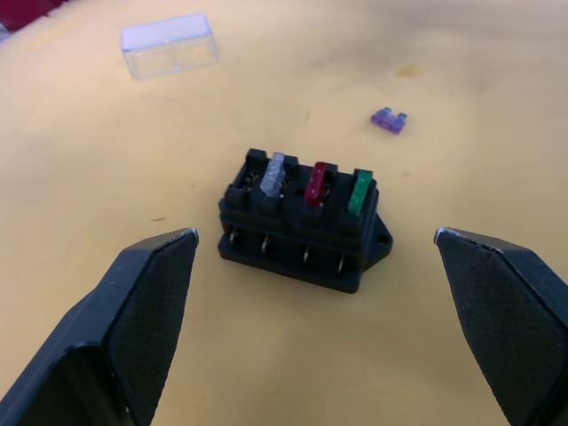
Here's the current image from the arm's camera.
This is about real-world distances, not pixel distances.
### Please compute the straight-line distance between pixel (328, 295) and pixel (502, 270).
Roughly 8.3 cm.

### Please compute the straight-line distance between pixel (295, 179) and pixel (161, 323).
Roughly 8.8 cm.

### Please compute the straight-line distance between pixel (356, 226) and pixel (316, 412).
Roughly 6.4 cm.

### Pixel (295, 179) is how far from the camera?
Roughly 14.8 cm.

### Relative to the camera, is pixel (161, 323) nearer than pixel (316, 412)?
Yes.

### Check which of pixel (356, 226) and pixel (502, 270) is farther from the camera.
Pixel (356, 226).

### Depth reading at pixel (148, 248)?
Roughly 7.8 cm.

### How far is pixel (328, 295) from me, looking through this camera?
Roughly 14.7 cm.

